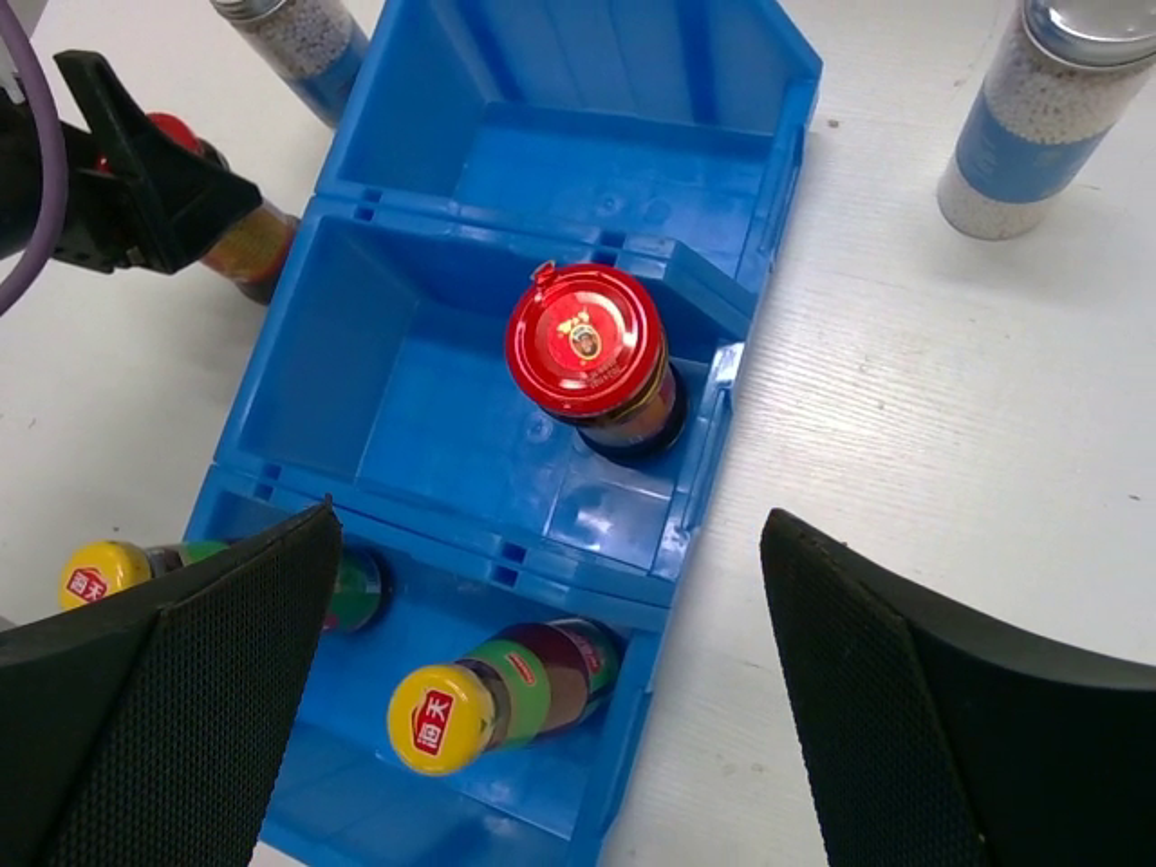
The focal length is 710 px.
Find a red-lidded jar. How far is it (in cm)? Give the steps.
Position in the image: (587, 356)
Edges: (518, 387), (663, 336)
Size in pixels = √((663 - 518)² + (387 - 336)²) = 154 px
True size ≈ 6.4 cm
Distance = focal length · true size / size in pixels = 710 · 6.4 / 154 = 29.5 cm
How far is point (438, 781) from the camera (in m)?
0.41
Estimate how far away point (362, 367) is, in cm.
44.0
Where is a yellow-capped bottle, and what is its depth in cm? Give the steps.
Position in the image: (535, 678)
Edges: (486, 642), (525, 745)
Size in pixels = √((525 - 486)² + (745 - 642)²) = 110 px
True size ≈ 4.1 cm
Distance = focal length · true size / size in pixels = 710 · 4.1 / 110 = 26.5 cm
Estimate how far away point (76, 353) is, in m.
0.55
